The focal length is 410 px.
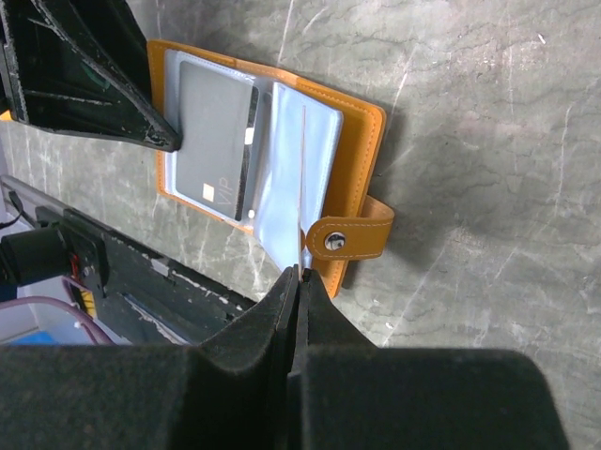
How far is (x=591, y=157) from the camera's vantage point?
0.13 m

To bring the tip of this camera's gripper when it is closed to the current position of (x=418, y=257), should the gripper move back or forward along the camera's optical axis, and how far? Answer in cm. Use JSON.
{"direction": "forward", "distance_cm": 3.9}

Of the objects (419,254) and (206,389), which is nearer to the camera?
(206,389)

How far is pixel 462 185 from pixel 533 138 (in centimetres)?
3.2

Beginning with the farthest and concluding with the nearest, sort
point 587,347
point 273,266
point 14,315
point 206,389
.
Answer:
1. point 14,315
2. point 273,266
3. point 587,347
4. point 206,389

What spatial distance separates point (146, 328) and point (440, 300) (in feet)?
1.07

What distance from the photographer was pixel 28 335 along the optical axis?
72.9cm

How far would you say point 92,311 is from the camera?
53.9 cm

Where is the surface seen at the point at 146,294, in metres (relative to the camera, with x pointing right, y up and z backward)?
(-0.150, -0.069, -0.406)

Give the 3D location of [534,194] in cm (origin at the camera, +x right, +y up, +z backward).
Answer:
(8.8, 1.1, -14.8)

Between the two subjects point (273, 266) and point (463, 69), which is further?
point (273, 266)

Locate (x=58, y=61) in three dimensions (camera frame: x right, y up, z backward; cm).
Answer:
(-13.0, 8.8, -22.2)

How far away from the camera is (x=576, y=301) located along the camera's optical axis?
0.15 metres

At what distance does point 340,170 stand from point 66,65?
16.1 centimetres

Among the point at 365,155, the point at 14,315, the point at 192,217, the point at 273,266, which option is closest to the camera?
the point at 365,155

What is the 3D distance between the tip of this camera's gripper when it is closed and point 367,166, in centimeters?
6.5

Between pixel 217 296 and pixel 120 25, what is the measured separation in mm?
192

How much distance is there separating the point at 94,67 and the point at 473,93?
18.8 centimetres

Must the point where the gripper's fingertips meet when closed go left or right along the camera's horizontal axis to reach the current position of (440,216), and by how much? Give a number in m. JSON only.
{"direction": "right", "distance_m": 0.061}

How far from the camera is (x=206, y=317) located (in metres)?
0.34

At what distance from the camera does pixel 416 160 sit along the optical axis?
0.18m

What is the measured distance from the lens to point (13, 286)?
453 mm

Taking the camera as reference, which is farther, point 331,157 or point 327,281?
point 327,281

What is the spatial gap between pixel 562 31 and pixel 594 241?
7.3 centimetres

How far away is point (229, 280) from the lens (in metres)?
0.30

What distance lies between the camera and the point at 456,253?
0.17 m

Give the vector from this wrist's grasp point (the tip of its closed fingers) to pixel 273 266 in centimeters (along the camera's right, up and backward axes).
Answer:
(-1.7, -0.9, -11.4)
